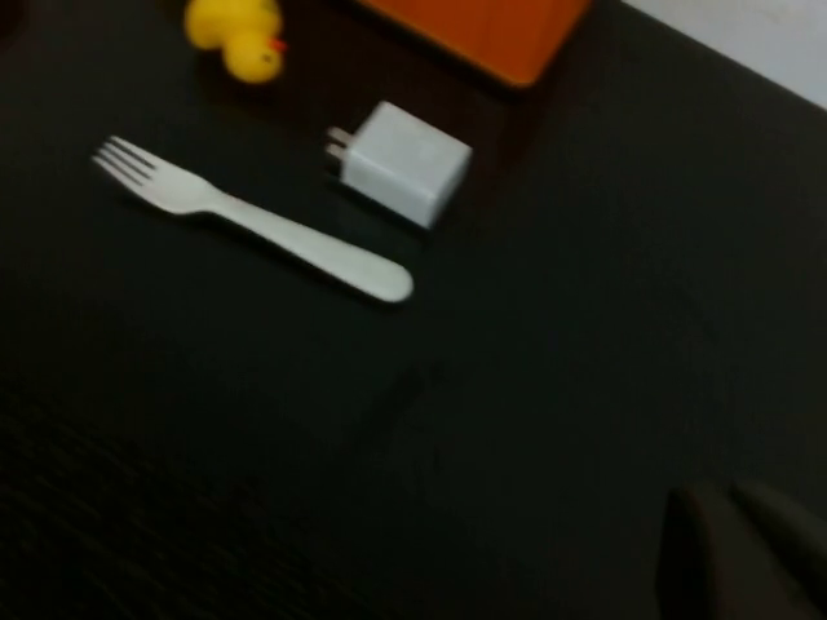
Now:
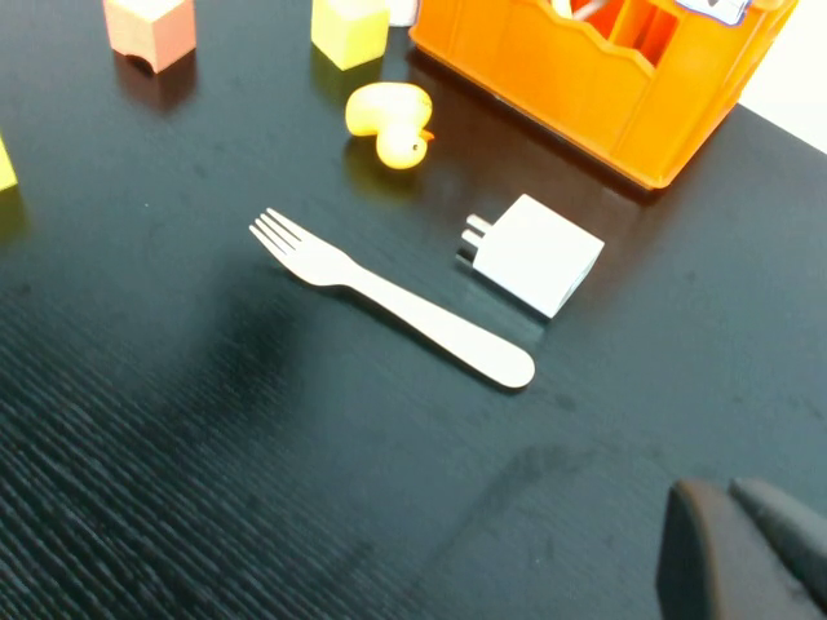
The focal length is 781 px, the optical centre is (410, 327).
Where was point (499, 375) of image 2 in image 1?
[376, 291]
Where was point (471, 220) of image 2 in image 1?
[331, 132]
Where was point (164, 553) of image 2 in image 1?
[40, 508]
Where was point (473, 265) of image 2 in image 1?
[340, 179]
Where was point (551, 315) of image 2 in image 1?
[425, 227]
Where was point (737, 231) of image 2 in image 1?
[602, 126]
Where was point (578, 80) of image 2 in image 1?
out of view
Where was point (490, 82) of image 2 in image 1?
out of view
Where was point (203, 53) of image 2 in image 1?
out of view
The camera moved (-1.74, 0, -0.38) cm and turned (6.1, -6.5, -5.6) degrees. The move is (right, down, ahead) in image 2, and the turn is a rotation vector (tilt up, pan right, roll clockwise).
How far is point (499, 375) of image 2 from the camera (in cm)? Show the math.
Same point in image 1: (376, 291)
Lens distortion: small
Without the rotation = (376, 291) rotated by (-6.1, 6.5, 5.6) degrees = (464, 375)
Parallax in x = 464 − 499 = -35 px
Pixels from centre = 464 − 410 = 54 px
Depth = (focal length × move right − pixels from centre × move ahead) ÷ parallax = (781 × (-1.74) − 54 × (-0.38)) ÷ (-35) = (-1358.94 − (-20.52)) ÷ (-35) = -1338.42 ÷ (-35) = 38.2 cm
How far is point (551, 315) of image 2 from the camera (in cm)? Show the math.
Same point in image 1: (425, 227)
Lens distortion: small
Without the rotation = (425, 227) rotated by (-6.1, 6.5, 5.6) degrees = (519, 316)
Parallax in x = 519 − 551 = -32 px
Pixels from centre = 519 − 410 = 109 px
Depth = (focal length × move right − pixels from centre × move ahead) ÷ parallax = (781 × (-1.74) − 109 × (-0.38)) ÷ (-32) = (-1358.94 − (-41.42)) ÷ (-32) = -1317.52 ÷ (-32) = 41.2 cm
